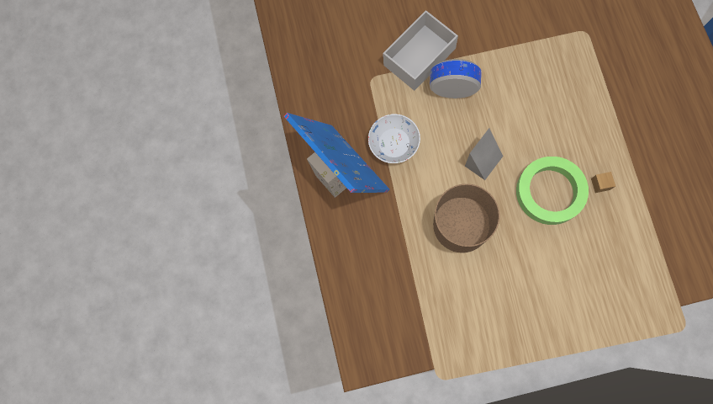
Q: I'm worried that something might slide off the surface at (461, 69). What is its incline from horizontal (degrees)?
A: 7
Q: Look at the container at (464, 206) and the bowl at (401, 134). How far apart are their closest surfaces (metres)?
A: 0.091
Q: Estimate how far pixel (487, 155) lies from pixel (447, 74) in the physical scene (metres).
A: 0.147
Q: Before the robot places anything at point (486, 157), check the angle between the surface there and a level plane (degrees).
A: 60
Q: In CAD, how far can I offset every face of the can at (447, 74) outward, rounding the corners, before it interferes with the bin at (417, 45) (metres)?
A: 0.008
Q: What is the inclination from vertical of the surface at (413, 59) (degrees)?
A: 90
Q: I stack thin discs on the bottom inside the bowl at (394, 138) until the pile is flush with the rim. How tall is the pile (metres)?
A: 0.022
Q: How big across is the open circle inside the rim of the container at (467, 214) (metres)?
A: 0.094
